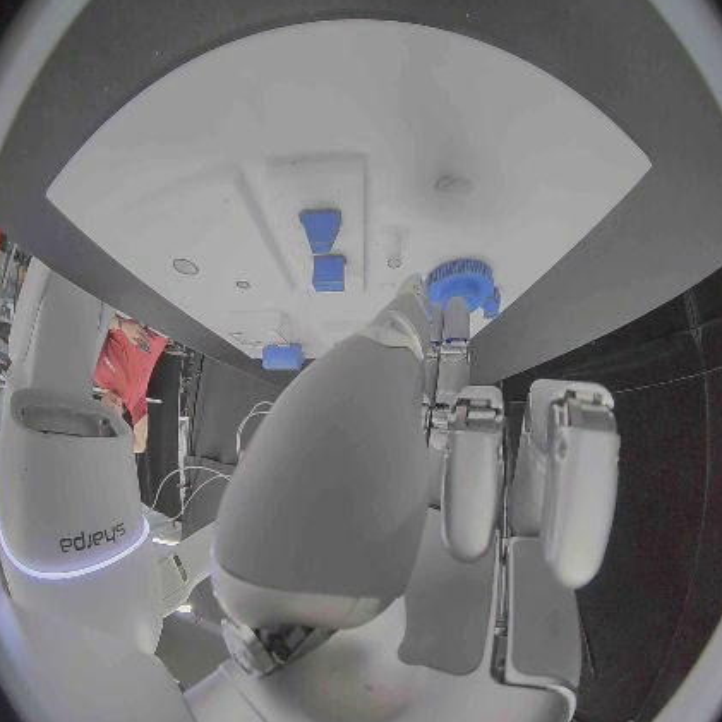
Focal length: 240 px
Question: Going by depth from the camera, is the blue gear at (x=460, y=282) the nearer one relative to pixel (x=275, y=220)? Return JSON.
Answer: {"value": false}

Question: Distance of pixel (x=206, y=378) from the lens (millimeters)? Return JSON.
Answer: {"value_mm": 1447}

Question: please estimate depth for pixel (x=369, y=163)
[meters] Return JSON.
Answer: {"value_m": 0.10}

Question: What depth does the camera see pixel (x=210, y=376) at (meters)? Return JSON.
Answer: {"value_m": 1.44}

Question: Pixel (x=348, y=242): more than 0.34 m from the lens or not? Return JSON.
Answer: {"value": false}

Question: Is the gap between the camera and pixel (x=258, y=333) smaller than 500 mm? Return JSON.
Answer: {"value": true}

